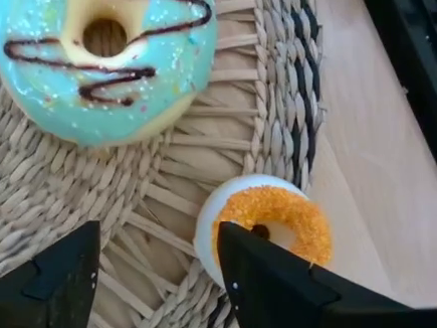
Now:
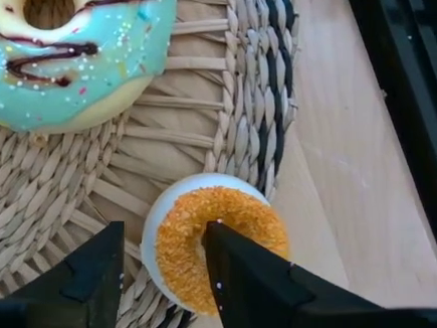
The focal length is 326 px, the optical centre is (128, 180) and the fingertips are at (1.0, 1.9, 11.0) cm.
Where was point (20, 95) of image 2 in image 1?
[91, 115]
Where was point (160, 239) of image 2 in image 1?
[214, 234]
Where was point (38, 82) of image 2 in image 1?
[107, 103]
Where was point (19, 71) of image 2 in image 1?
[90, 95]
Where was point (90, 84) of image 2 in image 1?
[150, 102]
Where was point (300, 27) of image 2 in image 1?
[324, 37]
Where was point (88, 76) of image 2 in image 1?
[148, 96]
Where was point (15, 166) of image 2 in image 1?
[77, 176]
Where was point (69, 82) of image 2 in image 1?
[132, 101]
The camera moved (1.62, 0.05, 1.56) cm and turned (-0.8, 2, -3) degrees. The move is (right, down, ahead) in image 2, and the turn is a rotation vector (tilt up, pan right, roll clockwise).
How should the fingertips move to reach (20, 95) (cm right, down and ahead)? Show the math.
Match in image 1: (91, 115)
Lens distortion: small
With the camera's turn undone = (91, 115) rotated by (0.8, -2, 3) degrees = (83, 108)
Parallax in x = 83 - 20 = 63 px
Pixels from centre = 83 - 128 = -45 px
Depth = (focal length * move right - pixels from centre * move ahead) / parallax = (326 * 1.62 - (-45) * 1.56) / 63 = (528.12 - (-70.2)) / 63 = 598.32 / 63 = 9.5 cm
Right of the camera = (x - centre x) * depth / focal length = (20 - 128) * 9.5 / 326 = -3.1 cm
Down from the camera = (y - centre y) * depth / focal length = (95 - 180) * 9.5 / 326 = -2.5 cm
Offset = (right, down, depth) - fingertips = (-3.1, -2.5, 9.5) - (1.0, 1.9, 11.0) = (-4.1, -4.4, -1.5) cm
If I closed now, would that point be between the fingertips? no
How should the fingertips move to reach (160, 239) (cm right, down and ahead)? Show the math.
Match in image 1: (214, 234)
Lens distortion: small
With the camera's turn undone = (214, 234) rotated by (0.8, -2, 3) degrees = (199, 233)
Parallax in x = 199 - 160 = 39 px
Pixels from centre = 199 - 128 = 71 px
Depth = (focal length * move right - pixels from centre * move ahead) / parallax = (326 * 1.62 - 71 * 1.56) / 39 = (528.12 - 110.76) / 39 = 417.36 / 39 = 10.7 cm
Right of the camera = (x - centre x) * depth / focal length = (160 - 128) * 10.7 / 326 = 1.1 cm
Down from the camera = (y - centre y) * depth / focal length = (239 - 180) * 10.7 / 326 = 1.9 cm
Offset = (right, down, depth) - fingertips = (1.1, 1.9, 10.7) - (1.0, 1.9, 11.0) = (0.1, 0.0, -0.3) cm
If I closed now, would that point be between the fingertips? yes
